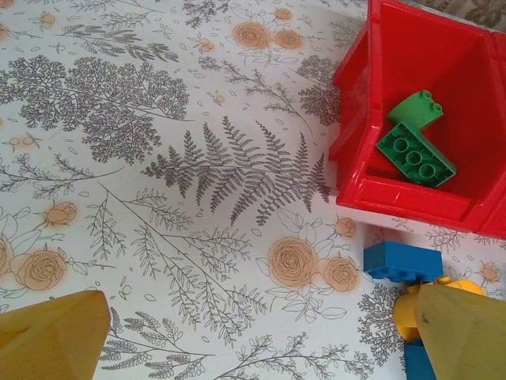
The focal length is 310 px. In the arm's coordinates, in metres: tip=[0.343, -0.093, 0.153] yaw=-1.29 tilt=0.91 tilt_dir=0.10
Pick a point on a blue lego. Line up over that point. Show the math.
Blue lego: at (398, 261)
Where the gripper would land: (216, 321)
Offset right in the picture ≈ 0.128 m
Offset up in the picture ≈ 0.039 m
Picture right, in the arm's axes = (cos(yaw), sin(yaw)) = (cos(-1.29), sin(-1.29)) = (0.277, -0.961)
Picture up, in the arm's axes = (-sin(yaw), cos(yaw)) = (0.961, 0.277)
Move = offset right * picture right + offset up * picture up = 0.128 * (0.277, -0.961) + 0.039 * (0.961, 0.277) = (0.073, -0.112) m
New position = tip + move = (0.343, -0.093) + (0.073, -0.112) = (0.416, -0.205) m
Distance to move = sqrt(0.073^2 + (-0.112)^2) = 0.134 m
Lined up before moving (within 0.02 m)? 0.134 >= 0.02, so no
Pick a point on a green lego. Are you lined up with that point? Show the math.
Green lego: at (419, 111)
Where the gripper would land: (216, 321)
Offset right in the picture ≈ 0.182 m
Offset up in the picture ≈ 0.184 m
Picture right, in the arm's axes = (cos(yaw), sin(yaw)) = (cos(-1.29), sin(-1.29)) = (0.277, -0.961)
Picture up, in the arm's axes = (-sin(yaw), cos(yaw)) = (0.961, 0.277)
Move = offset right * picture right + offset up * picture up = 0.182 * (0.277, -0.961) + 0.184 * (0.961, 0.277) = (0.227, -0.124) m
New position = tip + move = (0.343, -0.093) + (0.227, -0.124) = (0.570, -0.217) m
Distance to move = sqrt(0.227^2 + (-0.124)^2) = 0.259 m
Lined up (within 0.02 m)? 0.259 >= 0.02, so no
